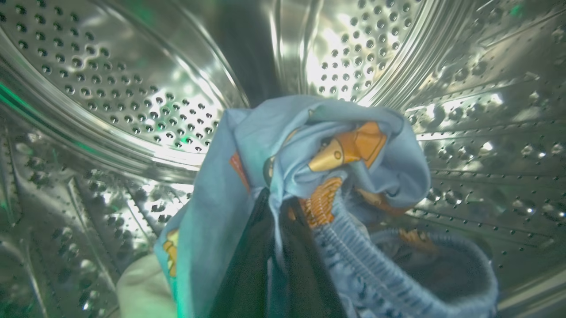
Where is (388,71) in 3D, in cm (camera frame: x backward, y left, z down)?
(-25.2, -12.4, -9.6)

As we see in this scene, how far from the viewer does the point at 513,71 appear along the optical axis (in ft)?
0.539

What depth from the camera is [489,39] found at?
182mm

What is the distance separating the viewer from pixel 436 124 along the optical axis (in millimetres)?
220

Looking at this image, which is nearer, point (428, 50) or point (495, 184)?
point (495, 184)

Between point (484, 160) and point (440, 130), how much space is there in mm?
51

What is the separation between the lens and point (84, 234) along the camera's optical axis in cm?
18.5

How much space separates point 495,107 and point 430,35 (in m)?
0.100

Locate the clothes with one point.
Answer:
(309,145)

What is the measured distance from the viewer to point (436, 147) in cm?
21.4

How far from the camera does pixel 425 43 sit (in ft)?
0.742

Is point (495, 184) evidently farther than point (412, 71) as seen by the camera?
No

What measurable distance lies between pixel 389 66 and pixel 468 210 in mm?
170

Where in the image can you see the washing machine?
(132, 88)

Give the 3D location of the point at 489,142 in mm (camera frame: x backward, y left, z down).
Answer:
(-175, -174, -9)

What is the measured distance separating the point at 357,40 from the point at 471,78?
11.6 centimetres

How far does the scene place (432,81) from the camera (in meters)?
0.231

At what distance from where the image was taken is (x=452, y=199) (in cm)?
18.7
